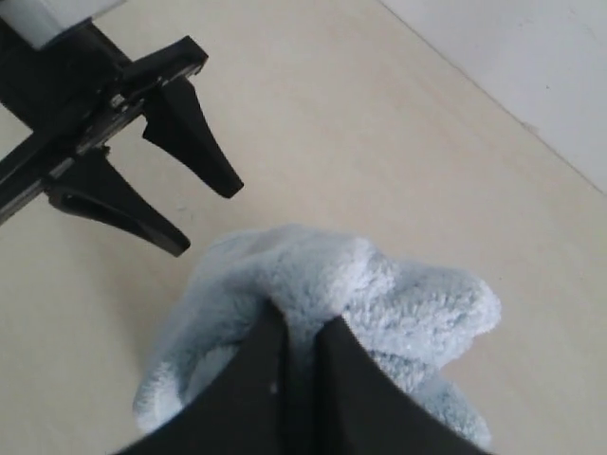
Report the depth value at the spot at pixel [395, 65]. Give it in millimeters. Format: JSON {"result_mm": 631}
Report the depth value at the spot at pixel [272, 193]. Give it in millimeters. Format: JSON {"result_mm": 540}
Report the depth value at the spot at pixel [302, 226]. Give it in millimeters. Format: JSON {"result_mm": 522}
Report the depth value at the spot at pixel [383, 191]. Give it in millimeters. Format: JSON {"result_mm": 545}
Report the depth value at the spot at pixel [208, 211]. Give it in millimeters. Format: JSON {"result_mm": 529}
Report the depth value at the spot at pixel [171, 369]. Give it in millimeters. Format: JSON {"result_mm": 133}
